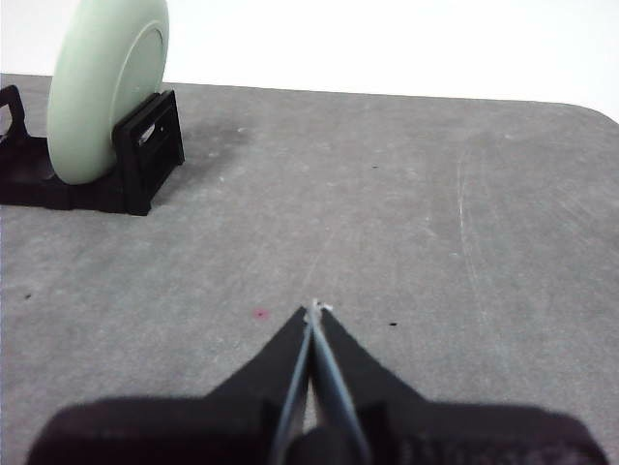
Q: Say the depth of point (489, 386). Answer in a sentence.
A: Point (489, 386) sits about 251 millimetres away.
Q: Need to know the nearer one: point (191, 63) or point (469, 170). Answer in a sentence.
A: That would be point (469, 170).
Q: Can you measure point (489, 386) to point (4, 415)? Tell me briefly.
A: About 262 millimetres apart.
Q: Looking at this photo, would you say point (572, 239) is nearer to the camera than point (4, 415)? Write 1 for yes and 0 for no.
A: 0
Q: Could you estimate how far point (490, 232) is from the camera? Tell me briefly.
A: Around 383 millimetres.
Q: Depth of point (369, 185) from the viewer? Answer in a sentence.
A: The depth is 451 millimetres.
